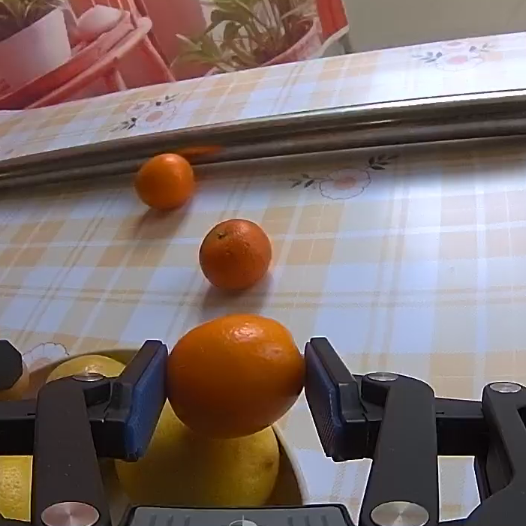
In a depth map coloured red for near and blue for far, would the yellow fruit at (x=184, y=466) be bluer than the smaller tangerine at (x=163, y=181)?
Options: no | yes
no
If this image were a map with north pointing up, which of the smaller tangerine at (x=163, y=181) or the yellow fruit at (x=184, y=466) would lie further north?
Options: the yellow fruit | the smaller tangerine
the smaller tangerine
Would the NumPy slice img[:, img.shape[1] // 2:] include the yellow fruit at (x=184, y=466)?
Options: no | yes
no
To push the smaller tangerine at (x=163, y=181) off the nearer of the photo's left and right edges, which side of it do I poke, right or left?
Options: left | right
right
